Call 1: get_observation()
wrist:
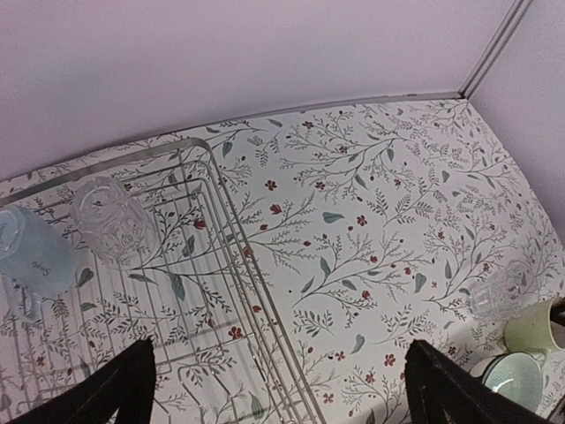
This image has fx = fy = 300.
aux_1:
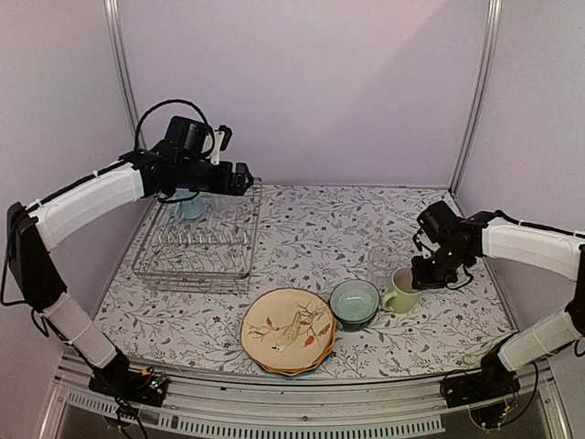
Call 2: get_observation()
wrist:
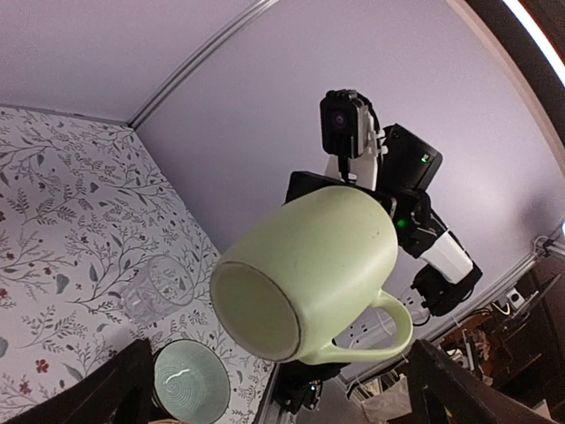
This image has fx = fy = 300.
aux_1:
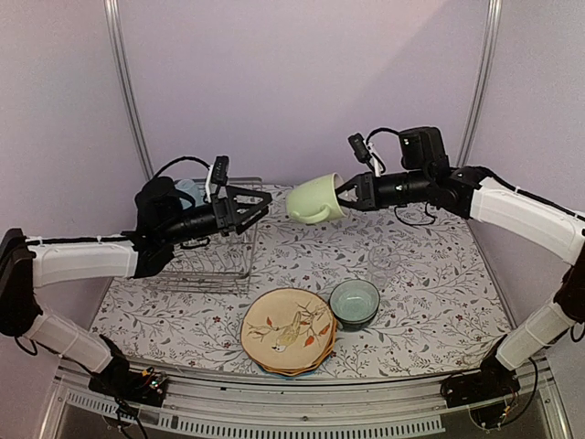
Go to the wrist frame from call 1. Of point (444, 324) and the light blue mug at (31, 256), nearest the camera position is the light blue mug at (31, 256).
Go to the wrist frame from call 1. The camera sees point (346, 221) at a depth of 424 millimetres.
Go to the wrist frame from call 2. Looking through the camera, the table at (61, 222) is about 374 millimetres away.
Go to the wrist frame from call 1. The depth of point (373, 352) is 337 millimetres.
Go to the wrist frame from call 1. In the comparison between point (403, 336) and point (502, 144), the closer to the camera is point (403, 336).
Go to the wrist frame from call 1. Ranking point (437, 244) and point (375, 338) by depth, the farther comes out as point (437, 244).
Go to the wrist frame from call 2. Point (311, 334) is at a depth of 122 millimetres.
